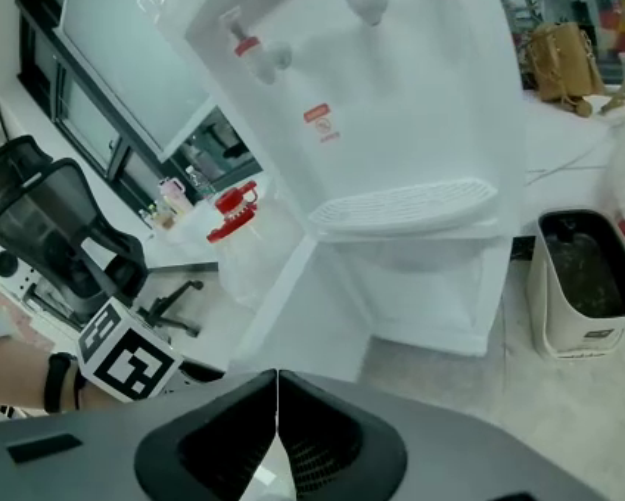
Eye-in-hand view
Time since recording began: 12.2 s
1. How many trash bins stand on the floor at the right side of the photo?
There is one trash bin.
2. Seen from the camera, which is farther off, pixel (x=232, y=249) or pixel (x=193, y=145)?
pixel (x=193, y=145)
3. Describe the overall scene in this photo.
A wrist or hand-held gripper camera looks at a white machine with taps and a drip tray, standing in an indoor room with a pale floor. A black mesh office chair and windows are on the left, along with a person's arm next to a cube with black-and-white markers. On the right there is an open bin on the floor and a tan bag on a white surface.
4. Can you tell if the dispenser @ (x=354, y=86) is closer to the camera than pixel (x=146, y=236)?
yes
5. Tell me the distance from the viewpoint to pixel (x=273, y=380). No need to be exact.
4 inches
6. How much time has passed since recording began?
12.2 seconds have passed since recording began.
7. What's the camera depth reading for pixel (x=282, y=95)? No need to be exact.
9 inches
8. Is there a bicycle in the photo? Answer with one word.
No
